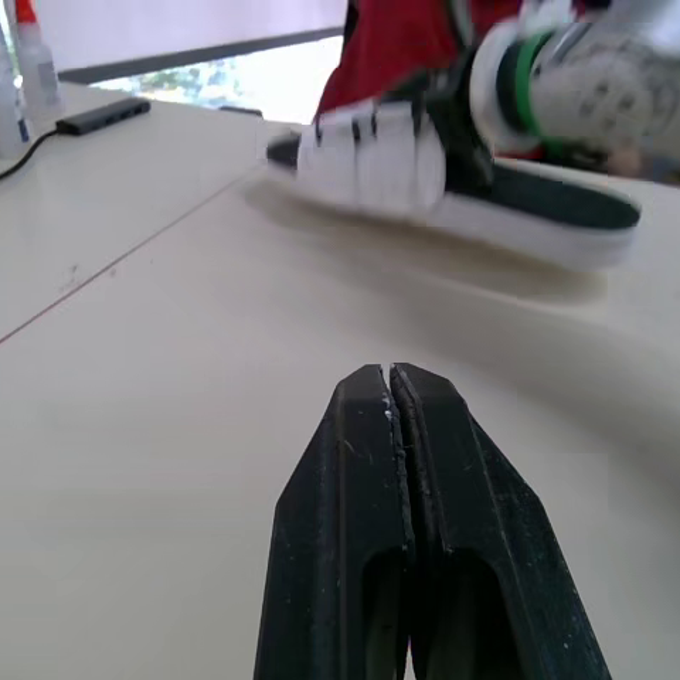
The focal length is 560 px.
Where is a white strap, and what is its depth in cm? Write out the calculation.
Location: (366, 162)
Edge pixels: (371, 101), (371, 213)
Span in the image = 213 - 101 = 112 px
True span ≈ 6.9 cm
Depth = focal length · true span / span in the image = 560 · 6.9 / 112 = 34.5 cm
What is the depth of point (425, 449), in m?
0.068
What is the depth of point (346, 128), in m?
0.349
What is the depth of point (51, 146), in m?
0.484
